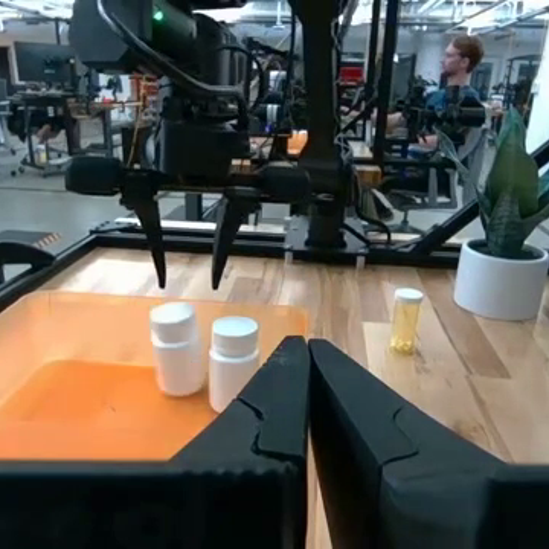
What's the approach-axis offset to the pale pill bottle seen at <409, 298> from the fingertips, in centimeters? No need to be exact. Around 36 centimeters.
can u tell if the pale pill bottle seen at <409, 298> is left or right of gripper Right.
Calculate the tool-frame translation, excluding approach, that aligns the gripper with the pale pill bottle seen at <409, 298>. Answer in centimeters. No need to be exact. 13 centimeters right / 13 centimeters down.
